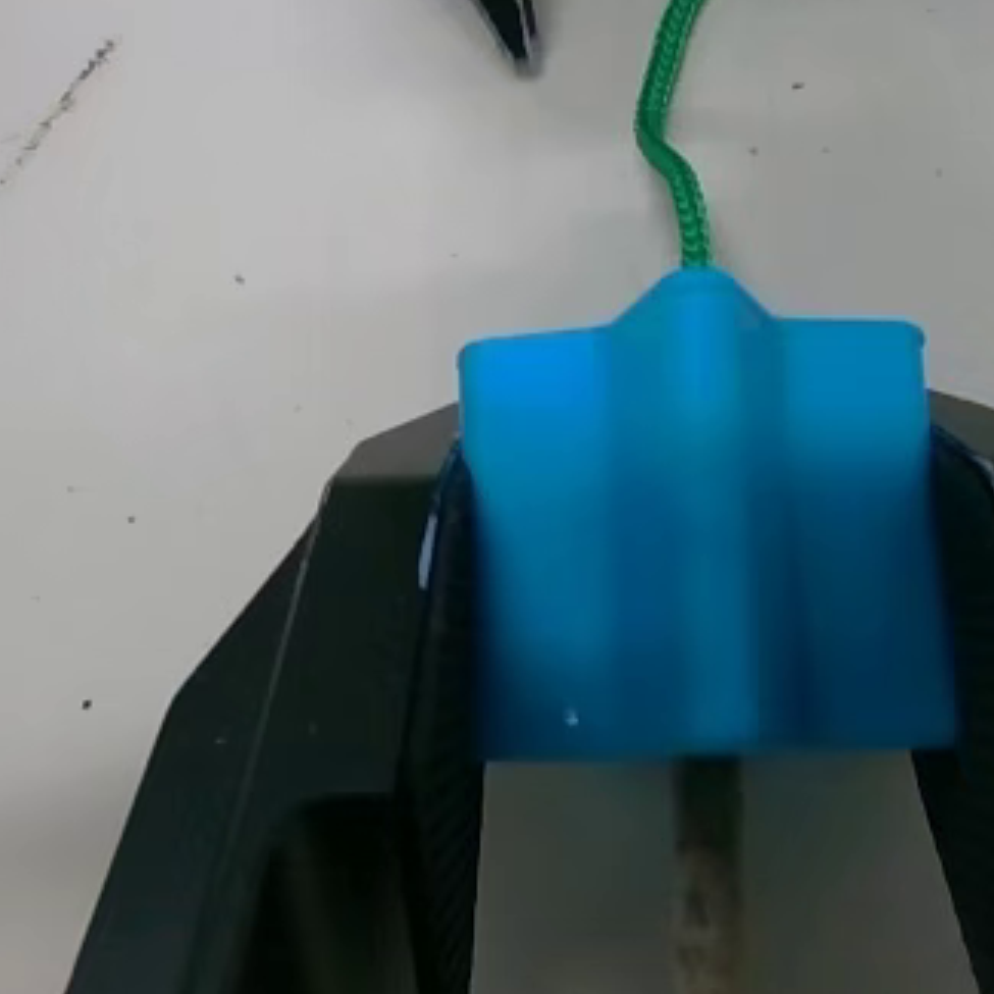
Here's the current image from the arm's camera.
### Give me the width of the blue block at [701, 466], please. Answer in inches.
Roughly 1.2 inches

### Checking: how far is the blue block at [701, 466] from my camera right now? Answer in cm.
Roughly 7.4 centimeters

